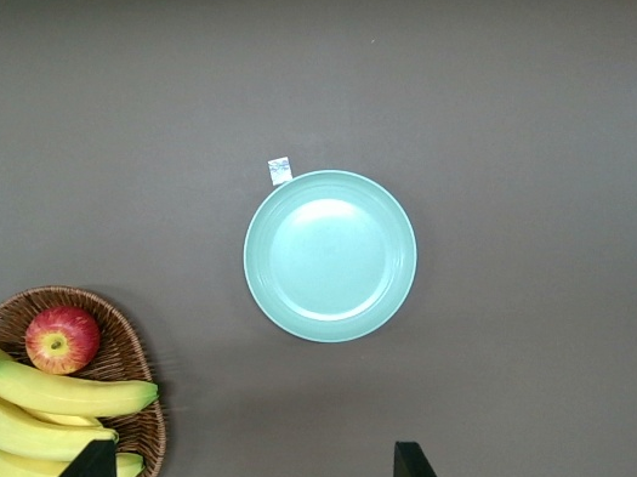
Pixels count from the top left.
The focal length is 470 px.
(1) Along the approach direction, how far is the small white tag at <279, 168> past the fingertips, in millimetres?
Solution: That'd be 404 millimetres.
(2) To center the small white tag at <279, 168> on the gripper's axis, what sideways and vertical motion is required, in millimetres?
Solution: You'd move 2 millimetres right and 151 millimetres up.
